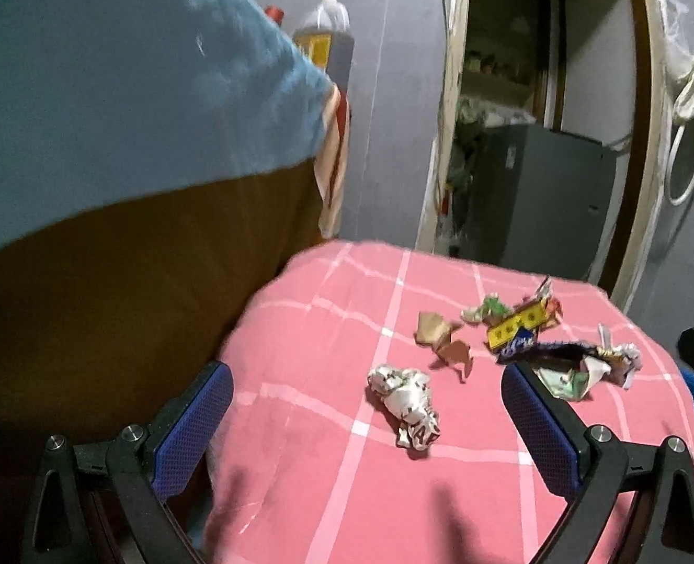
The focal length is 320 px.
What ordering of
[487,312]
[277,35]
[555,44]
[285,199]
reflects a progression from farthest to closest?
[555,44] > [285,199] > [487,312] > [277,35]

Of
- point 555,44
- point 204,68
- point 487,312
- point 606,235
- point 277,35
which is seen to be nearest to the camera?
point 204,68

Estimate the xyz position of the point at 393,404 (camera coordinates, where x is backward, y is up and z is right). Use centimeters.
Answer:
(-17.5, -7.1, 2.6)

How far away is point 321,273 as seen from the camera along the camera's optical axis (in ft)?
1.041

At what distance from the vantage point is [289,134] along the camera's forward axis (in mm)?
286

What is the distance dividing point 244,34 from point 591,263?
146.4 centimetres

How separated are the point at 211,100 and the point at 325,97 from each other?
0.282 meters

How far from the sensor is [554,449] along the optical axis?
0.065 meters

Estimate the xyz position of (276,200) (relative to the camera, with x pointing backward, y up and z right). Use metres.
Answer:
(-0.309, 0.081, -0.071)

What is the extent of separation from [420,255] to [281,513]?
0.392 metres

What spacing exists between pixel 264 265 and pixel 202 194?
161 mm

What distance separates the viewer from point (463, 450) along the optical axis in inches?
6.42

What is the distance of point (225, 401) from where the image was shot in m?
0.107

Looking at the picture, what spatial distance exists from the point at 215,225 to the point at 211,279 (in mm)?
35

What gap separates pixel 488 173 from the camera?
1.283 meters

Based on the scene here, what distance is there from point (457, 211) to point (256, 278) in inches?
61.13

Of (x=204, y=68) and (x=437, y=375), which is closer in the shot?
(x=204, y=68)

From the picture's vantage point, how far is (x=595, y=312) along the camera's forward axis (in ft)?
1.117

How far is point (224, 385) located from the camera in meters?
0.106

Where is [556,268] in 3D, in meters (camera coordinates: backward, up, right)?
(-1.117, 0.051, 0.857)

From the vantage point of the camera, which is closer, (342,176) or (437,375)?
(437,375)

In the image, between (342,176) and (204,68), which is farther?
(342,176)

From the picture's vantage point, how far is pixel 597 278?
996mm
